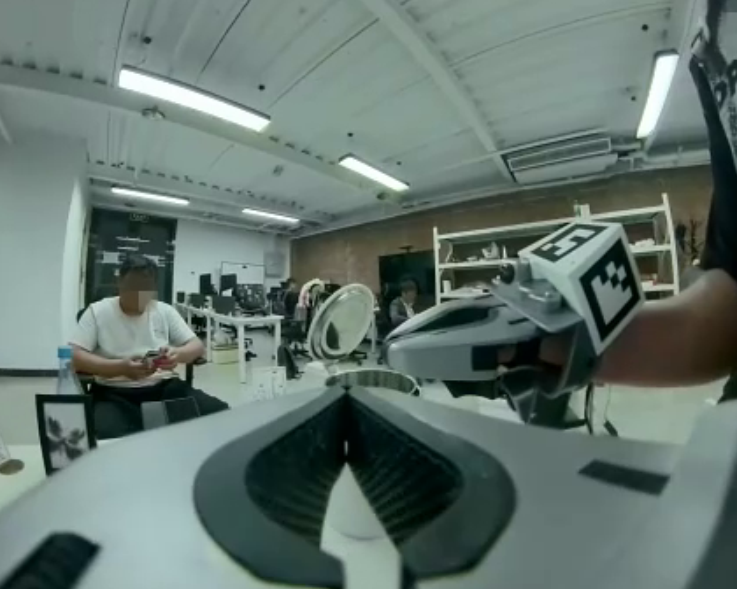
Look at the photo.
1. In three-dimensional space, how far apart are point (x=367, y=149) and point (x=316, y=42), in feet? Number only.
5.6
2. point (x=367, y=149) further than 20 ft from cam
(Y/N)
N.
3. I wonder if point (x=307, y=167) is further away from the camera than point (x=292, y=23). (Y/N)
Y.
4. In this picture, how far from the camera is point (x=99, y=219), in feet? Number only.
10.8
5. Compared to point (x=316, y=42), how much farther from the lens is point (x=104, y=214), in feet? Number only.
6.4
